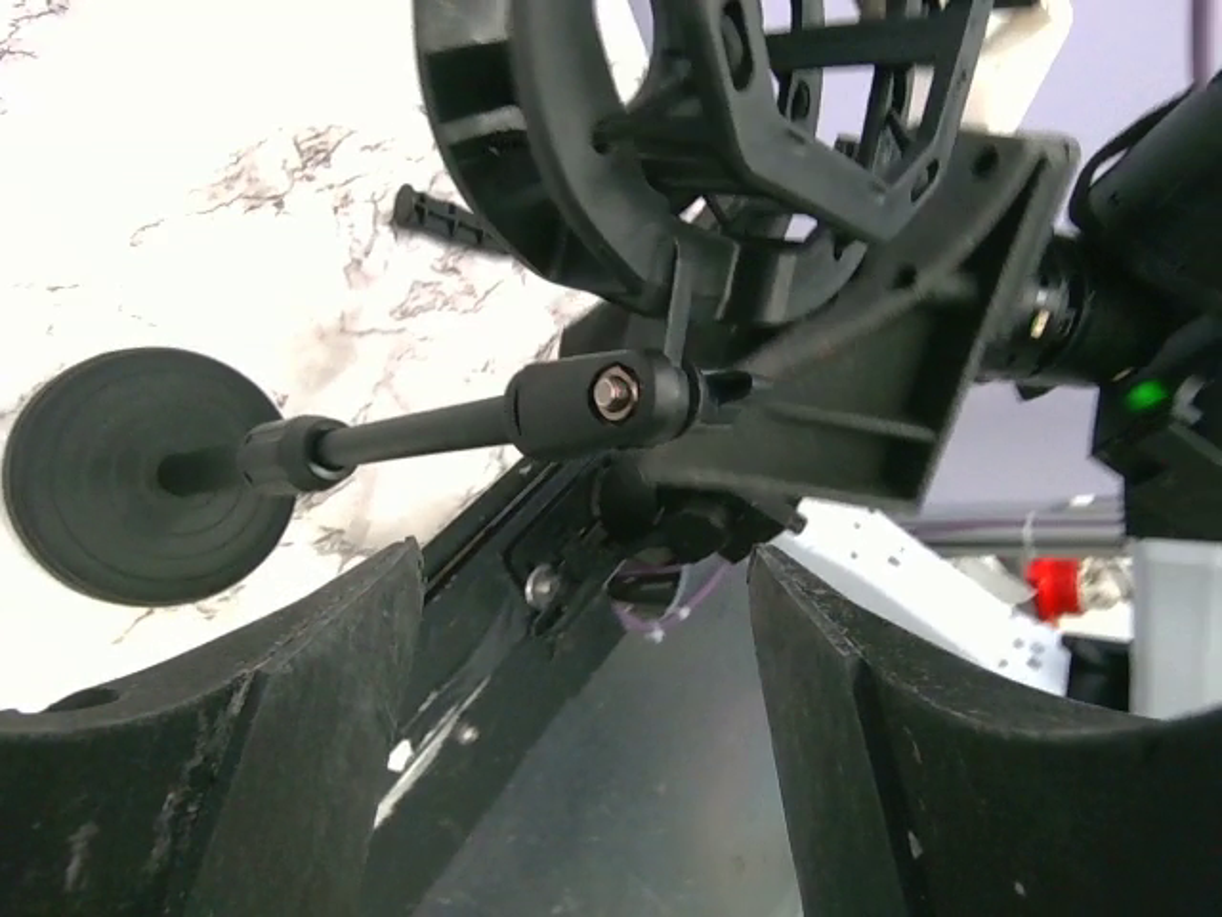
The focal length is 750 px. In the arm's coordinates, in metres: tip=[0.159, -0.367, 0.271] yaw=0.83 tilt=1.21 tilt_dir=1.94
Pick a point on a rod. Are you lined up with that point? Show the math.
Rod: pixel (411, 440)
Where the gripper would land if lowered straight down: (155, 561)
Error right in the image ~ -0.002 m
Error up in the image ~ 0.031 m
Image right, in the arm's axes = (cos(yaw), sin(yaw)) = (cos(0.83), sin(0.83)) = (0.675, 0.738)
Image up, in the arm's axes = (-sin(yaw), cos(yaw)) = (-0.738, 0.675)
Move = error right * image right + error up * image up = -0.002 * (0.675, 0.738) + 0.031 * (-0.738, 0.675) = (-0.024, 0.019) m
Goal = tip + move = (0.159, -0.367) + (-0.024, 0.019) = (0.135, -0.348) m
Length of the move = sqrt((-0.024)**2 + 0.019**2) = 0.031 m
Lined up (within 0.02 m)? 0.031 >= 0.02, so no
